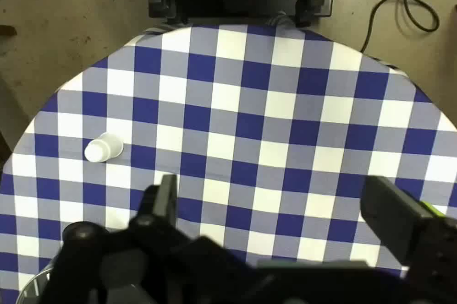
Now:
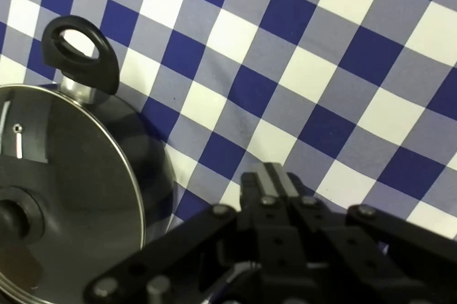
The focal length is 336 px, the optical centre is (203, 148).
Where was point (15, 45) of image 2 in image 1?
[25, 227]
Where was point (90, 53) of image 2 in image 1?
[81, 216]
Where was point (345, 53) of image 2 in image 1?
[231, 175]
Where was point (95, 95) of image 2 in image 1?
hidden
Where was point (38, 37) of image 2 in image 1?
[41, 217]
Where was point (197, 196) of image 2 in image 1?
hidden
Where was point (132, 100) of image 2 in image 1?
hidden
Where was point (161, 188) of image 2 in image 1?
hidden
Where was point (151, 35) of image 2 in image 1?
[118, 195]
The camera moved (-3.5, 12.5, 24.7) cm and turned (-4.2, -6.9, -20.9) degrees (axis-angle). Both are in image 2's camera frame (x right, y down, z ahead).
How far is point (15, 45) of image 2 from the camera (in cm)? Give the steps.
Same point in image 1: (25, 227)
Lens distortion: small
Without the rotation = (25, 227) rotated by (4.2, 6.9, 20.9) degrees = (63, 141)
Disparity in y = 141 - 45 = 96 px
Pixels from centre = 141 - 148 = -7 px
Depth = (focal length × move down - pixels from centre × move ahead) / disparity = (336 × 12.5 - (-7) × 24.7) / 96 = (4200 - (-172.9)) / 96 = 4372.9 / 96 = 45.6 cm
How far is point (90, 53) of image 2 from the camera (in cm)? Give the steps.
Same point in image 1: (81, 216)
Lens distortion: small
Without the rotation = (81, 216) rotated by (4.2, 6.9, 20.9) degrees = (114, 151)
Disparity in y = 151 - 53 = 98 px
Pixels from centre = 151 - 148 = 3 px
Depth = (focal length × move down - pixels from centre × move ahead) / disparity = (336 × 12.5 - 3 × 24.7) / 98 = (4200 - 74.1) / 98 = 4125.9 / 98 = 42.1 cm
